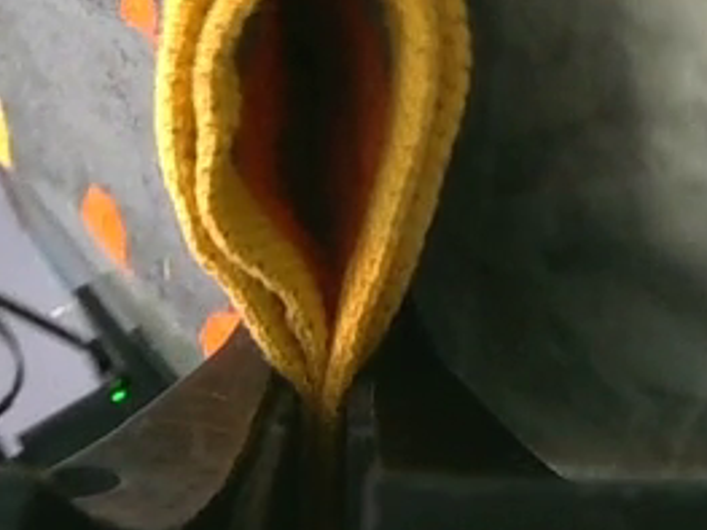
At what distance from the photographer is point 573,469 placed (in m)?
0.147

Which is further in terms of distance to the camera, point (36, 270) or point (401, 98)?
point (36, 270)

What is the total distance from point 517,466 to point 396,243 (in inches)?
1.12

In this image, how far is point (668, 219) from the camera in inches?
3.87

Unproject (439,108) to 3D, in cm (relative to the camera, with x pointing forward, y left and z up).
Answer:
(9.6, -0.8, 1.4)

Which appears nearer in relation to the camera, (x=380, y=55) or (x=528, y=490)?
(x=528, y=490)

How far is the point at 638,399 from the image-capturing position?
0.121 m

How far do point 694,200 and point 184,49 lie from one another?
1.84 inches

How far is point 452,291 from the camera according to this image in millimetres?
152

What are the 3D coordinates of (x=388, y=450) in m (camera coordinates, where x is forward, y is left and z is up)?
(0.082, -0.003, -0.014)

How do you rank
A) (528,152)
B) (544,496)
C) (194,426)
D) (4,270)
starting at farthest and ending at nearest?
1. (4,270)
2. (528,152)
3. (194,426)
4. (544,496)

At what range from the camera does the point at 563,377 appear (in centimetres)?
13.5

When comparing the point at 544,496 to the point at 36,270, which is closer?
the point at 544,496

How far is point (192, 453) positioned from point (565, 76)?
4.9 cm

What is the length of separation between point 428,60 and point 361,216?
20 millimetres

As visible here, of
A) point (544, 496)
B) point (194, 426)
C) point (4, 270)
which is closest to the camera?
point (544, 496)

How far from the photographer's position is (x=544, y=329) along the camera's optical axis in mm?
132

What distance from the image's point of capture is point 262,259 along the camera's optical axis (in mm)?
101

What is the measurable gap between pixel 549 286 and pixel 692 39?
48 millimetres

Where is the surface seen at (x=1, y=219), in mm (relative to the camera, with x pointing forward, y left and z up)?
(749, 247, 33)

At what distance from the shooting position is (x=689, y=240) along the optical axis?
0.318 ft

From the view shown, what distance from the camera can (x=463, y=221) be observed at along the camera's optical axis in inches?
5.40

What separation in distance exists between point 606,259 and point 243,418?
0.044m
